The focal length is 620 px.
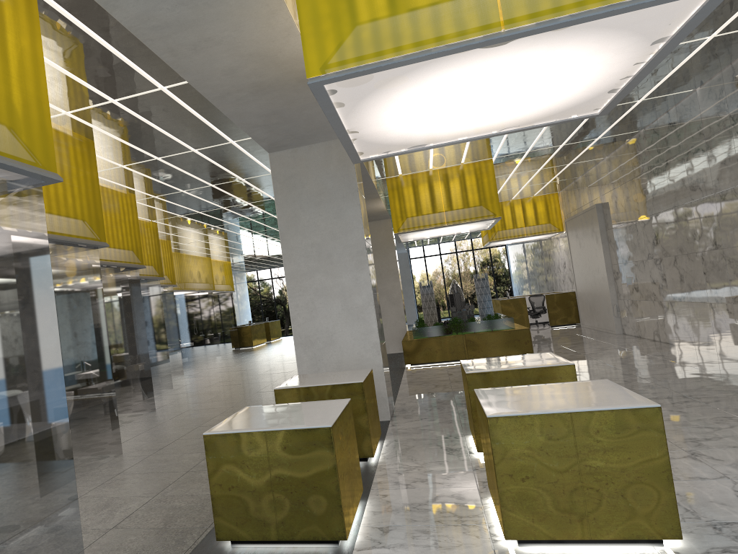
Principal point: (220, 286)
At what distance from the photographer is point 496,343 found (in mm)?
18335

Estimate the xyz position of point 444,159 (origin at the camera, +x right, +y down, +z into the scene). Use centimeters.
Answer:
(636, -357, 1736)

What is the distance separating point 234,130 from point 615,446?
29.1 feet

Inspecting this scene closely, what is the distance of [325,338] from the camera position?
1176cm

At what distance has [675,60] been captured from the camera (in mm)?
11293

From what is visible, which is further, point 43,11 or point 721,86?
point 721,86

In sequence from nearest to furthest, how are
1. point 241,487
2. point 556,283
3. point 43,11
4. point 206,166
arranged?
1. point 241,487
2. point 43,11
3. point 206,166
4. point 556,283

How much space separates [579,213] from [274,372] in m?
13.2

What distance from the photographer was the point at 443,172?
18527mm

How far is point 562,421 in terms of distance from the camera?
509 centimetres

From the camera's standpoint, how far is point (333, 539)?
18.7 feet

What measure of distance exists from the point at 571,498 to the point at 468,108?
3.94m

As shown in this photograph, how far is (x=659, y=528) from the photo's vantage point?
4.86 metres

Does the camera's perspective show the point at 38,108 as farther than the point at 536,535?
Yes

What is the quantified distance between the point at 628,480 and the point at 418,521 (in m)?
1.95

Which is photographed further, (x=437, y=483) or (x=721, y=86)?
(x=721, y=86)

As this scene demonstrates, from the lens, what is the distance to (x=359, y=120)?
21.4 ft

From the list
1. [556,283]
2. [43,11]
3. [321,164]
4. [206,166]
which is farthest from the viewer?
[556,283]

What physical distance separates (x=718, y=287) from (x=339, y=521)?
13058 millimetres

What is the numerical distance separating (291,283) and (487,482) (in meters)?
5.65

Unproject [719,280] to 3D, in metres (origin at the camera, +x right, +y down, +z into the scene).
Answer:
(11.08, -0.12, 13.63)

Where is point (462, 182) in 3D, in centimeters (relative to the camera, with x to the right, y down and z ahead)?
(725, -309, 1835)

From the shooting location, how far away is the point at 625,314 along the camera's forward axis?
20557 millimetres
